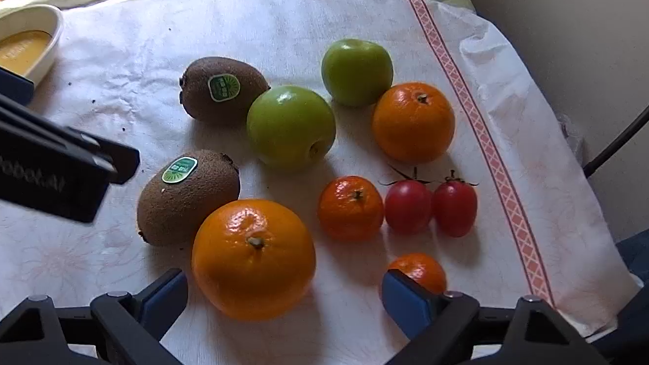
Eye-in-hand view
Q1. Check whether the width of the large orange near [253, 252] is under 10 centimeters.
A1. yes

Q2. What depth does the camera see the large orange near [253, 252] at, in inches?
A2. 6.3 inches

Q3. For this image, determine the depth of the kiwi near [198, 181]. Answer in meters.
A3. 0.194 meters

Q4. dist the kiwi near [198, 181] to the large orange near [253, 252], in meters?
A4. 0.056 meters

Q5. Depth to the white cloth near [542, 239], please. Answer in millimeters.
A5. 213 millimeters

